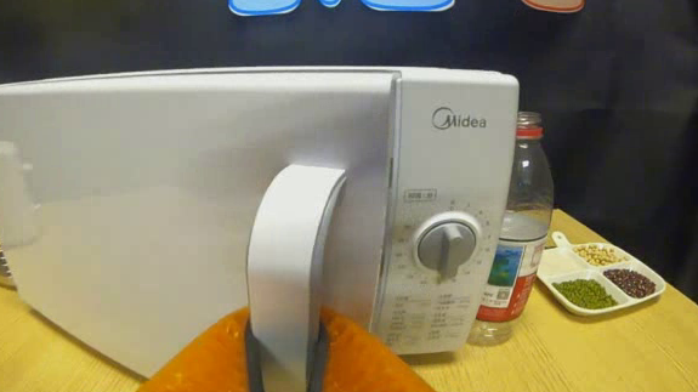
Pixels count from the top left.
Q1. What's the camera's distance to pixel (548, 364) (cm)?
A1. It's 27.2 cm away.

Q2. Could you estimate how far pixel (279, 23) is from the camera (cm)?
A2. It's 52.3 cm away.

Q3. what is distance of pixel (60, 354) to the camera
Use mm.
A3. About 241 mm from the camera.

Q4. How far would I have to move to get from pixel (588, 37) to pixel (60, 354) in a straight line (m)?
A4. About 0.841 m apart.

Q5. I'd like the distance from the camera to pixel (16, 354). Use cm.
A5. Depth: 22.2 cm.

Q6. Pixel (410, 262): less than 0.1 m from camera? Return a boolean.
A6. False

